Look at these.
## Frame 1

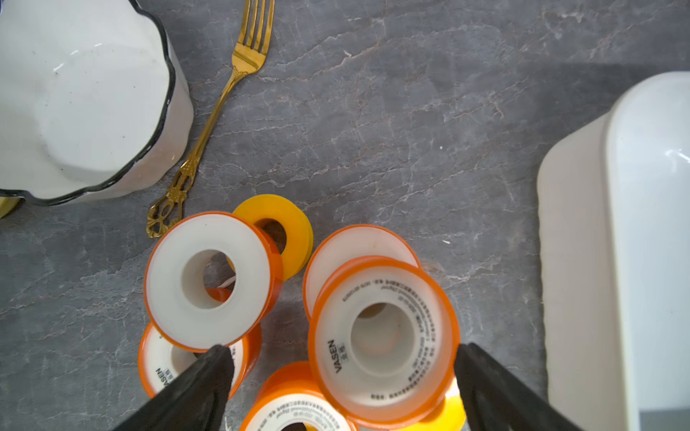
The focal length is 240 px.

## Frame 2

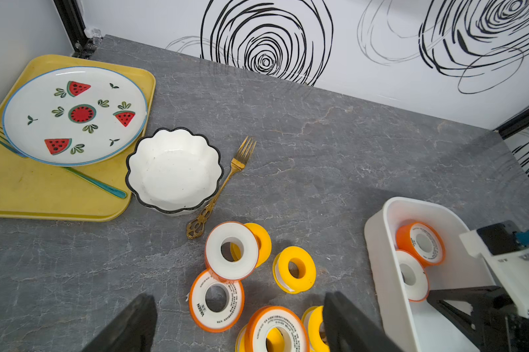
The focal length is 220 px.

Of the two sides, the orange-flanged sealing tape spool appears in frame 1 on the left.
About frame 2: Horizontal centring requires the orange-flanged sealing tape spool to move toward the left.
